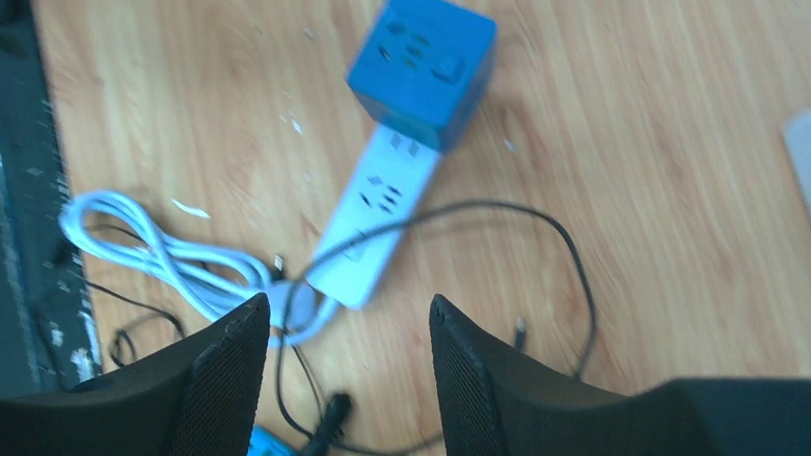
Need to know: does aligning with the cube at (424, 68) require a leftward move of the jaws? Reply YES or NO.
NO
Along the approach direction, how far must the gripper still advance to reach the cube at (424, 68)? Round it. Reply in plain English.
Along the tool axis, the cube at (424, 68) sits beyond the tool tip by 13 cm.
